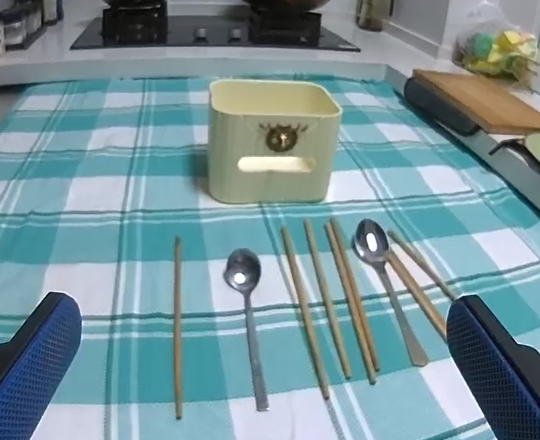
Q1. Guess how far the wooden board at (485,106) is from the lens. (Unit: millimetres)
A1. Depth: 758 millimetres.

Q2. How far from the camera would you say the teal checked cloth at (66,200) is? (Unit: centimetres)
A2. Its depth is about 52.5 centimetres.

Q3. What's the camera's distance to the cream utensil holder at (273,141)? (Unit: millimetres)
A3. I'd say 515 millimetres.

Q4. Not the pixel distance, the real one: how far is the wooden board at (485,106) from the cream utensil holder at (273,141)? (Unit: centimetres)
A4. My estimate is 49.7 centimetres.

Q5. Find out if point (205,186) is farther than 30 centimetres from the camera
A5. Yep

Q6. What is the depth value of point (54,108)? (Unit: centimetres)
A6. Around 76.0 centimetres.

